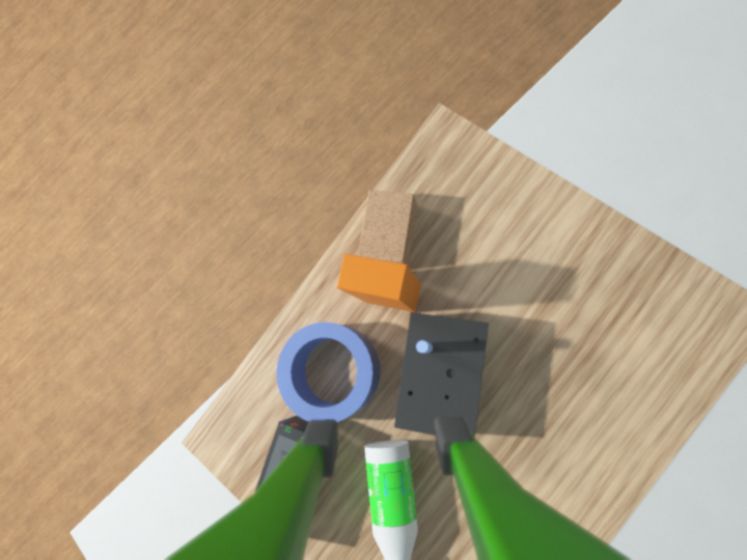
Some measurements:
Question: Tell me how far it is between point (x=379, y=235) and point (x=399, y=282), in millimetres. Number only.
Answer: 115

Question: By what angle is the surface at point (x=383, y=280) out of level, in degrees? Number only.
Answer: 0

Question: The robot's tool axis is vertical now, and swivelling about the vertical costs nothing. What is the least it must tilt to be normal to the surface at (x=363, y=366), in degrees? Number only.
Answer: 0

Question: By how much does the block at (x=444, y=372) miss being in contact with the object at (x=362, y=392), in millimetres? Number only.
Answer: 32

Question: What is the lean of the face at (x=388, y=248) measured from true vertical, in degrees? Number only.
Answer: 90

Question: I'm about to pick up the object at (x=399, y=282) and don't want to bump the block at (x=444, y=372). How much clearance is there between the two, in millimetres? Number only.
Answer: 4

